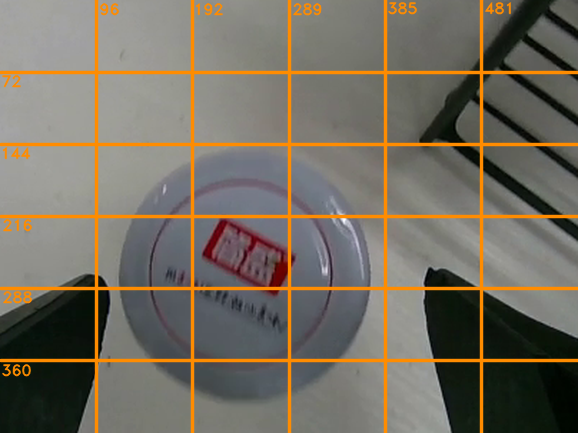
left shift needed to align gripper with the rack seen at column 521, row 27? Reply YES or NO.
NO.
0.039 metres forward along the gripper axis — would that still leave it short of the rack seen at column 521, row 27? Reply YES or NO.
YES.
